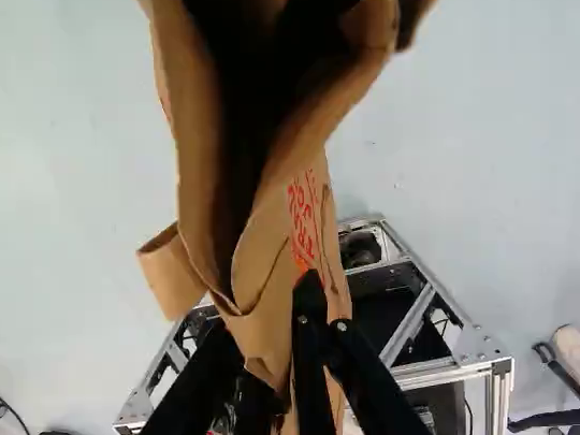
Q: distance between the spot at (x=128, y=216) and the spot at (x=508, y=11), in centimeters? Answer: The distance is about 124.9cm.
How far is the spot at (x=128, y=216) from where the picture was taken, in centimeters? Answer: I'd say 87.1cm.
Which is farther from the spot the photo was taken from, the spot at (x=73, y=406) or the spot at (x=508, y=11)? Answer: The spot at (x=73, y=406) is further.
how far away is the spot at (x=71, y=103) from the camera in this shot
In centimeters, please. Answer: The camera is 74.6cm from the spot at (x=71, y=103).
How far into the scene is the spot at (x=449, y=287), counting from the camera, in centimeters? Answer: Roughly 93.3cm.
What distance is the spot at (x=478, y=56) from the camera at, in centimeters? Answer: Its depth is about 68.2cm.
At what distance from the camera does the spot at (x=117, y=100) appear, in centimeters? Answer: The depth is 74.0cm.
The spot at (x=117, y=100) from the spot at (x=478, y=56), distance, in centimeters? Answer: Estimated: 101.0cm.
